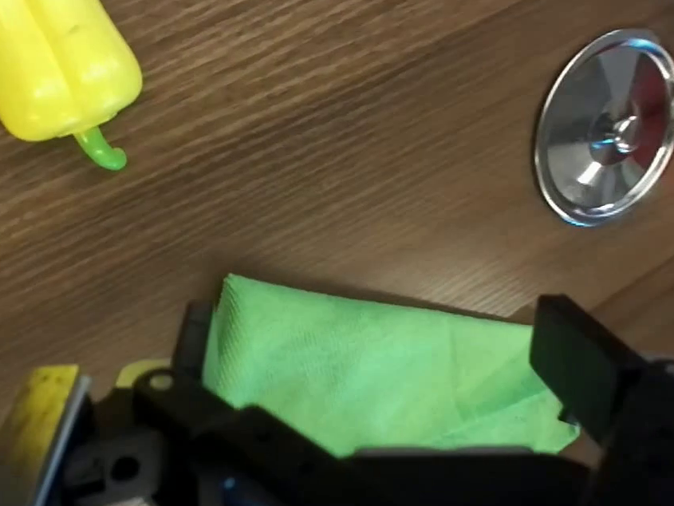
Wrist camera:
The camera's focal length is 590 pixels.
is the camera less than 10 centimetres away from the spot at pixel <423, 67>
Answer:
Nope.
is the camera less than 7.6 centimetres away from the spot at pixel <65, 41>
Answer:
Nope.
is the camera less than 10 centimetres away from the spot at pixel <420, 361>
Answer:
Nope.
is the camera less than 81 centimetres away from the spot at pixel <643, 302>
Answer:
Yep.
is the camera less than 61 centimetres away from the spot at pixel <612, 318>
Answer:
Yep.
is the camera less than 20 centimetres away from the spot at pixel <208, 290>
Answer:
Nope.
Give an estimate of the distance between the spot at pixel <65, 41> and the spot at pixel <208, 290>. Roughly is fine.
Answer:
11 centimetres.
